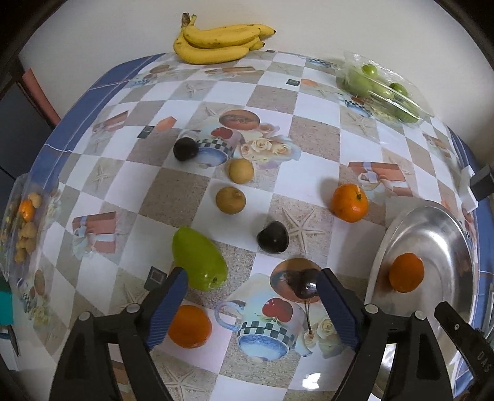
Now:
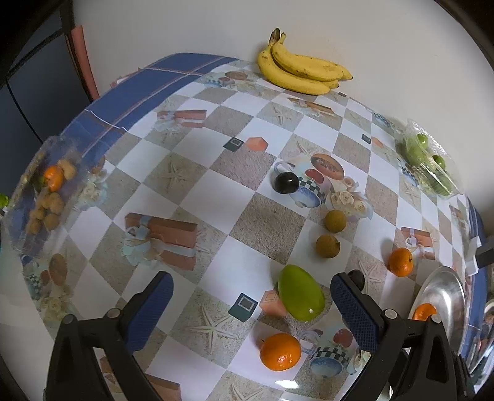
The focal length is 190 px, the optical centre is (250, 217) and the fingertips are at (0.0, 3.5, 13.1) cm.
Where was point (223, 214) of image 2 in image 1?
[134, 196]
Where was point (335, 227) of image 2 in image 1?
[240, 178]
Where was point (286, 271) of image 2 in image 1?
[176, 237]
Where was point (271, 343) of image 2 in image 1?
[177, 316]
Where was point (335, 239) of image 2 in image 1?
[236, 190]
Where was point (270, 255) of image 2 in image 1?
[174, 223]
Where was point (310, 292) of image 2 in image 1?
[201, 255]
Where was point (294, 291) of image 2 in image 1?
[186, 257]
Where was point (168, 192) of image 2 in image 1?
[97, 191]
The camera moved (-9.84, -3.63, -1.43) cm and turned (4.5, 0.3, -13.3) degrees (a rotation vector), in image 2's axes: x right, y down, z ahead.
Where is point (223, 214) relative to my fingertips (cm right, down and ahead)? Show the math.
In image 1: (134, 196)
Lens distortion: too large to triangulate
Estimated depth ~ 20.5 cm
Right of the camera = (x - centre x) * depth / focal length = (223 - 250) * 20.5 / 190 = -2.9 cm
Down from the camera = (y - centre y) * depth / focal length = (214 - 217) * 20.5 / 190 = -0.3 cm
Offset = (right, down, depth) - fingertips = (-2.9, -0.3, 20.5) - (0.0, 3.5, 13.1) = (-2.9, -3.8, 7.4) cm
Is that point where the fingertips would close? no
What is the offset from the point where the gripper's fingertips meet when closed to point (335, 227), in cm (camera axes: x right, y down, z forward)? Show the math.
In image 1: (240, 178)
Lens distortion: too large to triangulate
Estimated depth ~ 19.4 cm
Right of the camera ~ 9.4 cm
Down from the camera ~ 1.2 cm
Offset = (right, down, depth) - fingertips = (9.4, 1.2, 19.4) - (0.0, 3.5, 13.1) = (9.4, -2.3, 6.3) cm
Is that point where the fingertips would close? no
